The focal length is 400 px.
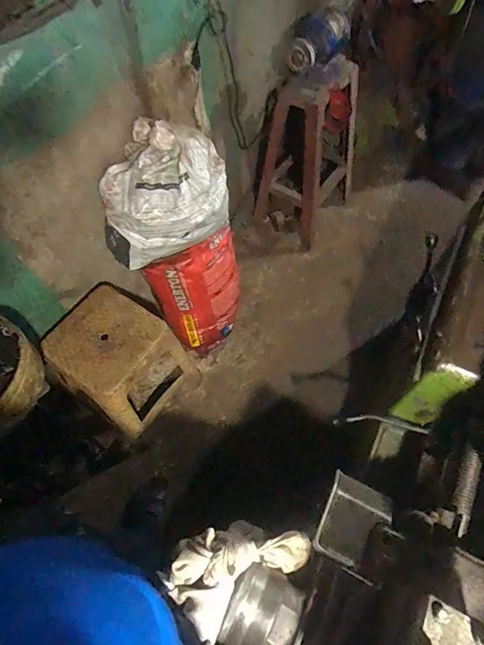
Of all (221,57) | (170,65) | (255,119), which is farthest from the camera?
(255,119)

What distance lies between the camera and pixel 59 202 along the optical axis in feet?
3.697

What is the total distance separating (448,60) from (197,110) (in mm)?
1236

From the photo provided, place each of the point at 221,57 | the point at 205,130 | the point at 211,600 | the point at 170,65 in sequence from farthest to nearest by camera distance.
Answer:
the point at 205,130 → the point at 221,57 → the point at 170,65 → the point at 211,600

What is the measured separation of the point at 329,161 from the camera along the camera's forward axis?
1.723 meters

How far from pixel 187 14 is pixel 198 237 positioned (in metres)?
0.566

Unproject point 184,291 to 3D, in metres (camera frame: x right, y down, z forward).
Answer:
(-0.204, -0.109, 1.410)

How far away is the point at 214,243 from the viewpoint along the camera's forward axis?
1.361 m

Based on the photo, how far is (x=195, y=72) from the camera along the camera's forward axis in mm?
1210

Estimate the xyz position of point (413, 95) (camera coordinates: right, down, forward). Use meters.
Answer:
(0.846, -1.117, 1.973)

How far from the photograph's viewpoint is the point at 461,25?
1.669 meters

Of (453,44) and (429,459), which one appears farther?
(453,44)

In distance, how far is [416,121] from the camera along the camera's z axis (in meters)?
2.075

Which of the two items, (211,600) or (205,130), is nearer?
(211,600)

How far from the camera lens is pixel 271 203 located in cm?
196.0

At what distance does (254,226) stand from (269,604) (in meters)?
1.842

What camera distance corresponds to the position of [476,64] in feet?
5.960

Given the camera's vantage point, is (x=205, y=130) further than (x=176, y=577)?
Yes

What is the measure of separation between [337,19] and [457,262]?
0.954m

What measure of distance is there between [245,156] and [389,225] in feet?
2.693

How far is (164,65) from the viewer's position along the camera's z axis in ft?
3.643

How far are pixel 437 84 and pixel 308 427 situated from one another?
1.717m

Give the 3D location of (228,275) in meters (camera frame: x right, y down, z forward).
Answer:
(-0.049, -0.173, 1.459)
